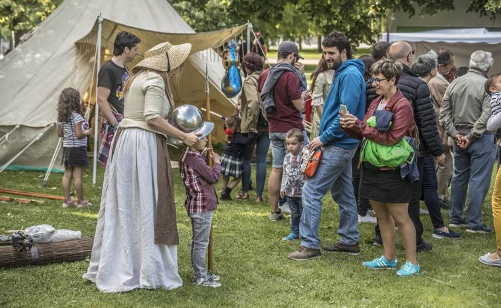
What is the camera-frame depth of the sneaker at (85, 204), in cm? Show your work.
Opposite edges: (76, 206), (91, 204)
Physical size across the view ≈ 17.8 cm
Size in the image = √((91 − 76)² + (206 − 204)²) = 15 px
Focal length ≈ 680 px
Distance from the camera = focal length × physical size ÷ size in the image = 680 × 17.8 ÷ 15 = 806.9 cm
